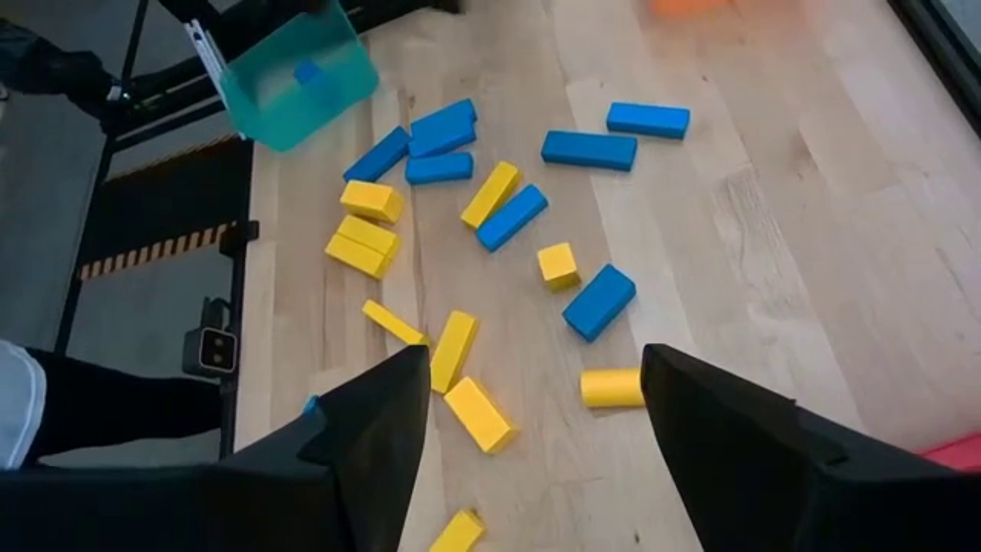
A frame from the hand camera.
the long blue block at (607,293) how wide
Measure in cm. Roughly is fine. Spell it out.
=> Three centimetres.
Please compute the straight-line distance between the yellow block at (492,430) and the long blue block at (607,293). Measure in cm. Roughly is fine. Spell it out.
=> Fifteen centimetres.
What's the real length of the long blue block at (607,293), longest dimension? Measure in cm. Roughly is fine. Spell it out.
=> Six centimetres.
